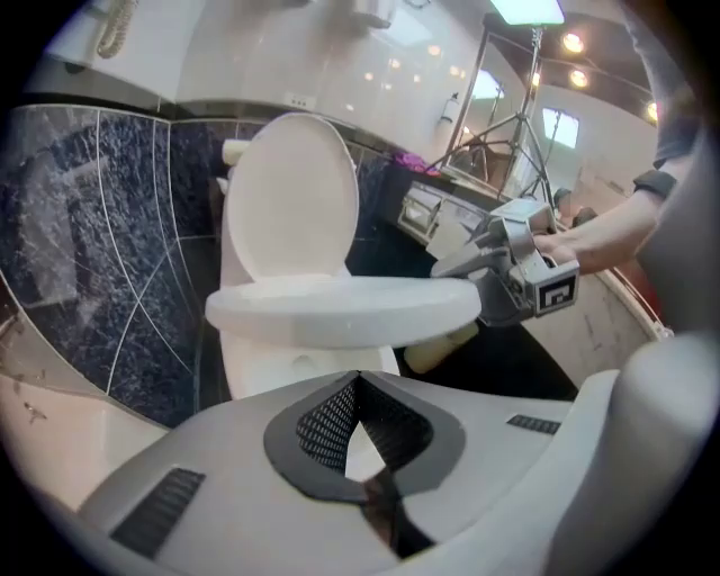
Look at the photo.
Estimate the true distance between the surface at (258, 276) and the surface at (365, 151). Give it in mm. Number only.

619

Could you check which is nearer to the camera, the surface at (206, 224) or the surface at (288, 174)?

surface at (288, 174)

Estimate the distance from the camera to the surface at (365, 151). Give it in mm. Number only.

582

